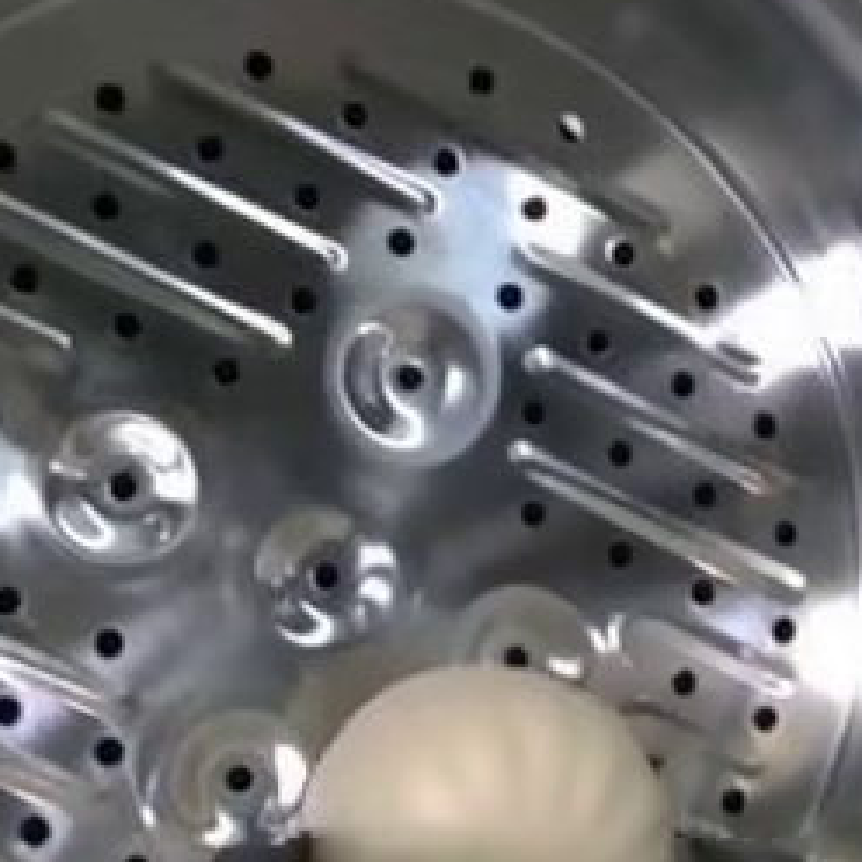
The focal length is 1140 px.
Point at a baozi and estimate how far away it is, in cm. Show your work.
Location: (484, 818)
Endpoints: (304, 816), (669, 816)
Apparent size = 669 - 304 = 365 px
Physical size ≈ 7.5 cm
Distance = focal length × physical size / apparent size = 1140 × 7.5 / 365 = 23.4 cm
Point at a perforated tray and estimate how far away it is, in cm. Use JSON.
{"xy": [373, 366], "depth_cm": 27.2}
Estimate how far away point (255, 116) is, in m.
0.265
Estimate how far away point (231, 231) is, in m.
0.264
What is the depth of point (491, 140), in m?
0.277
